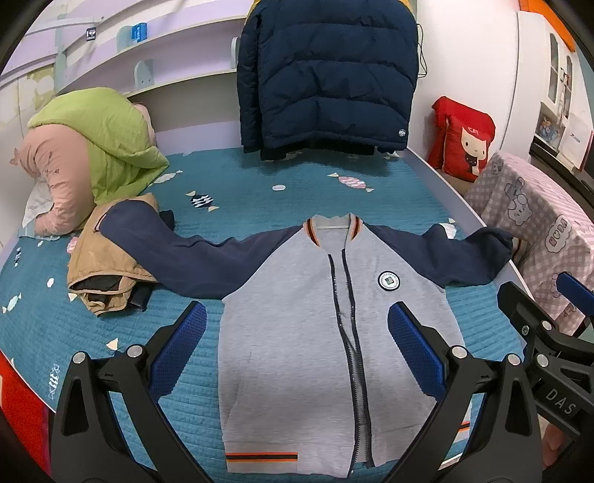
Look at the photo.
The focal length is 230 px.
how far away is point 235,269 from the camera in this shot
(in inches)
17.8in
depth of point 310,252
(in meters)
0.495m
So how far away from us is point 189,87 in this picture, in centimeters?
77.2cm
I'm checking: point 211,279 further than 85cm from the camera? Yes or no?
no
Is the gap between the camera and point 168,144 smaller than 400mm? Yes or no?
no
